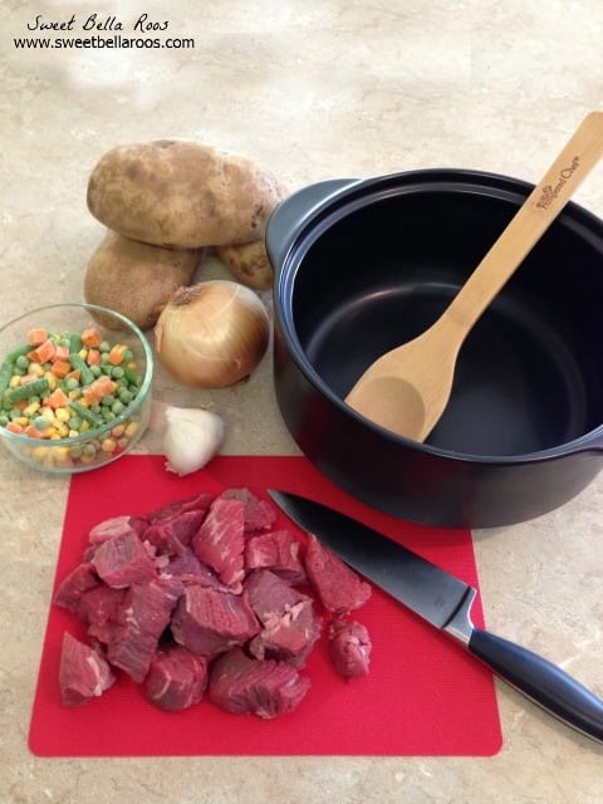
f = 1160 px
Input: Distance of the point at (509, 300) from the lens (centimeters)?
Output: Close to 89.2 centimeters.
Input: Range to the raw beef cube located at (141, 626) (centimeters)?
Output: 73.7 centimeters.
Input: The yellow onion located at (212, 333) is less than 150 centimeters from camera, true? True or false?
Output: true
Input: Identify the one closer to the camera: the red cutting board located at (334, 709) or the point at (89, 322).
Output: The red cutting board located at (334, 709) is closer to the camera.
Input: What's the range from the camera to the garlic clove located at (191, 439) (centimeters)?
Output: Depth: 81.3 centimeters.
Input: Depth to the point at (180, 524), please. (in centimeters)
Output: Its depth is about 78.0 centimeters.
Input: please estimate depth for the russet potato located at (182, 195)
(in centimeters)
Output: Around 84.2 centimeters.
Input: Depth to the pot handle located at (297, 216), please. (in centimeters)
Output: Around 81.3 centimeters.
